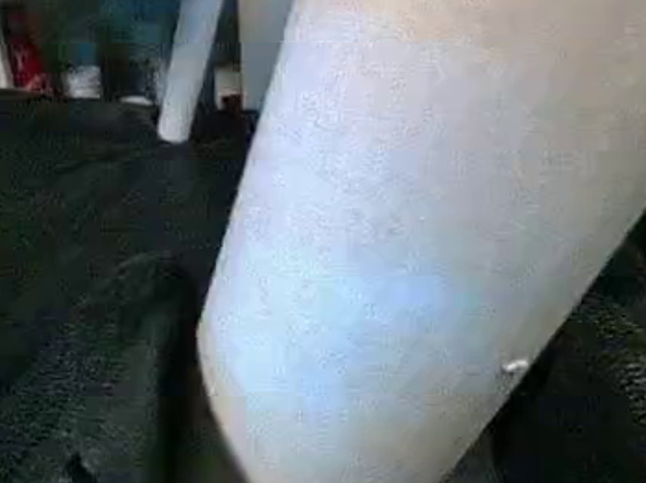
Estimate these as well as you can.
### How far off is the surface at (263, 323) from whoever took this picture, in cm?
Around 7.7cm.

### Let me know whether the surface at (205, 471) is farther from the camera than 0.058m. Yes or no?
Yes

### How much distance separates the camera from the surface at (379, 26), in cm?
6.1cm from the camera.

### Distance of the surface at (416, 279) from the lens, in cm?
Roughly 6.8cm.

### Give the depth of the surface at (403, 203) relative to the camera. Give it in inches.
Estimated at 2.6in.

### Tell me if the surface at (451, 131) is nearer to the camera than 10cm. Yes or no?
Yes

